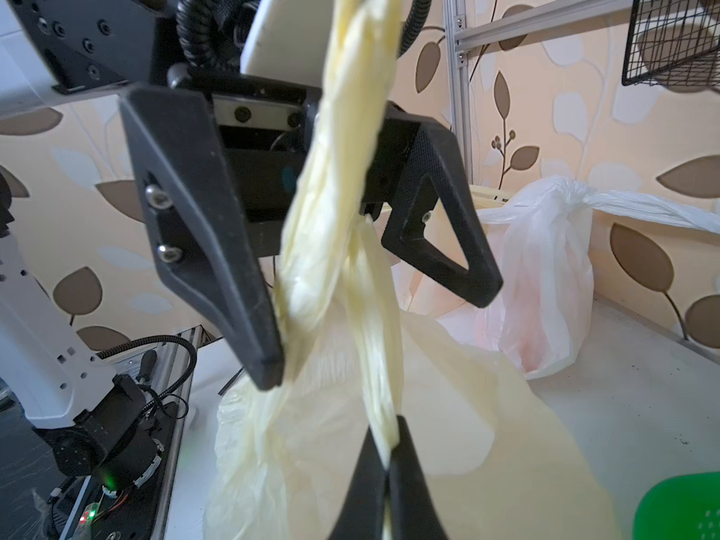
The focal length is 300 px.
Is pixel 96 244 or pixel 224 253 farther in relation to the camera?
pixel 96 244

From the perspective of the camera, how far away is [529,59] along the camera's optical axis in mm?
514

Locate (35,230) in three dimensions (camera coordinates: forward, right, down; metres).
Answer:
(0.607, -0.596, -0.069)

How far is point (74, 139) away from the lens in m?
0.56

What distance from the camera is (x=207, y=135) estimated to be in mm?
95

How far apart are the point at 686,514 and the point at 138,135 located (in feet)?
1.36

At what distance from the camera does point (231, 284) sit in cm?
8.4

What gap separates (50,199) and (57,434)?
421 mm

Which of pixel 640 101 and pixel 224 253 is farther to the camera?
pixel 640 101

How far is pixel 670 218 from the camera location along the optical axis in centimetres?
33.4

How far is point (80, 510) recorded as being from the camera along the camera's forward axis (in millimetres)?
419

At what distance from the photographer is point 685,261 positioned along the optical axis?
1.272 ft

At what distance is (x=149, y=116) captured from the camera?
90mm

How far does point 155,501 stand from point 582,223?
2.199 ft

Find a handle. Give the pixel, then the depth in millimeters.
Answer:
(378, 374), 92 millimeters

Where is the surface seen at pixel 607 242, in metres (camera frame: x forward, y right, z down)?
(0.483, 0.424, -0.044)

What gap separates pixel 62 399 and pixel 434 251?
44.6cm

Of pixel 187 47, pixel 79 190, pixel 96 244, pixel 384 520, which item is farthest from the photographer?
pixel 96 244
